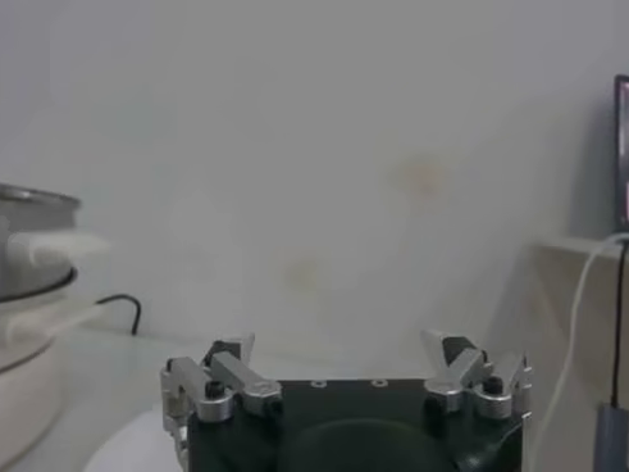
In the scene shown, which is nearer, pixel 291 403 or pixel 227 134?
pixel 291 403

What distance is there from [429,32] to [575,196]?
1.086 ft

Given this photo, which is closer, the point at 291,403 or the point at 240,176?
the point at 291,403

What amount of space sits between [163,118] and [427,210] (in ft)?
1.383

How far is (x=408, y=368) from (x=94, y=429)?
43.4 cm

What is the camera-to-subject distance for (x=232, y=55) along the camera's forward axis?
2.094 ft

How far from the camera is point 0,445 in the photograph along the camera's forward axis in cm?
32.9

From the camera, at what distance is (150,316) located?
644mm

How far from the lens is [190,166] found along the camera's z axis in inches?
25.19

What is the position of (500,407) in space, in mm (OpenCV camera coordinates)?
(64, 59, 143)

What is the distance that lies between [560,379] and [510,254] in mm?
209

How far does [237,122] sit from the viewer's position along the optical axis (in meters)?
0.634

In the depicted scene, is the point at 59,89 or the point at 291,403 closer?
the point at 291,403

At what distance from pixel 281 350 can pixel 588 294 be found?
47.1 cm

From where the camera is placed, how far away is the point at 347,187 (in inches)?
24.97

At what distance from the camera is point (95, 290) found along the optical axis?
0.643 metres

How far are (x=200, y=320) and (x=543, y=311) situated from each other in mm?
523

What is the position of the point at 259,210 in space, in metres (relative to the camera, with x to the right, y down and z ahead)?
(-0.082, -0.037, 0.637)

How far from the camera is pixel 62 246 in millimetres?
325

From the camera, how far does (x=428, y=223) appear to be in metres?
0.637

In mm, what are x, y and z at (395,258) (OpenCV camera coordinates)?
(122, 34, 641)
